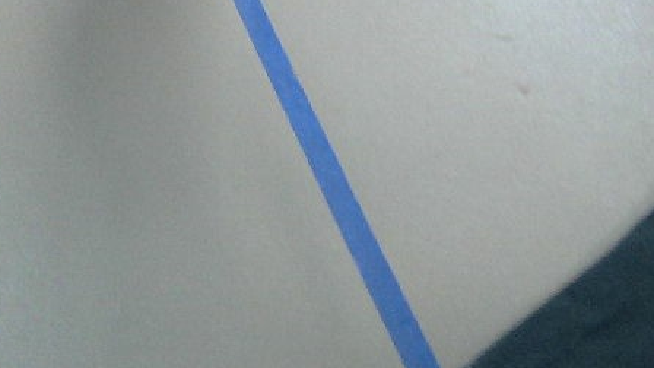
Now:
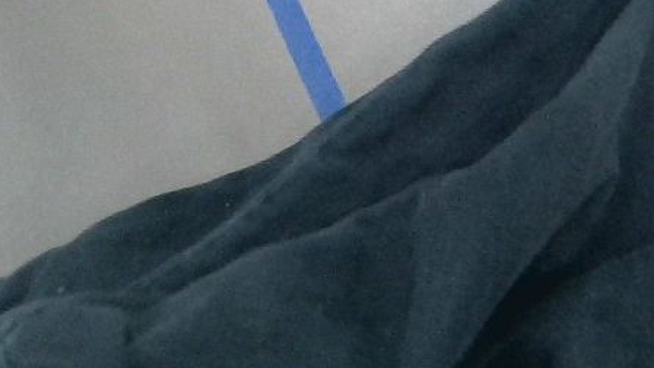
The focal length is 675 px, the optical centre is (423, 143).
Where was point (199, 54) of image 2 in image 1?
[287, 315]
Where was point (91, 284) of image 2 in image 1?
out of view
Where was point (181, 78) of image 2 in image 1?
[271, 342]
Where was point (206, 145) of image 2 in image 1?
out of view
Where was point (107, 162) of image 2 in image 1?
out of view
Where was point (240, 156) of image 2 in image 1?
out of view
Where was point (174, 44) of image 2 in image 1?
[261, 305]
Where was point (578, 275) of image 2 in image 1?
out of view
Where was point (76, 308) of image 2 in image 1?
out of view
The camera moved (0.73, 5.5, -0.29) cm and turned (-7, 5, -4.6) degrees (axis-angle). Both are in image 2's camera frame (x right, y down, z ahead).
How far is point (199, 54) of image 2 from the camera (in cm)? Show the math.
In image 1: (287, 315)
Lens distortion: small
Corrected for the turn = (287, 315) rotated by (7, -5, 4.6) degrees = (218, 219)
Parallax in y = 219 − 54 = 165 px
Pixels from centre = 219 − 143 = 76 px
Depth = (focal length × move down − pixels from centre × move ahead) ÷ parallax = (675 × 5.5 − 76 × (-0.29)) ÷ 165 = (3712.5 − (-22.04)) ÷ 165 = 3734.54 ÷ 165 = 22.6 cm
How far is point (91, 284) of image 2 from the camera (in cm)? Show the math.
In image 1: out of view, so can't triangulate
Depth ≈ 19.0 cm
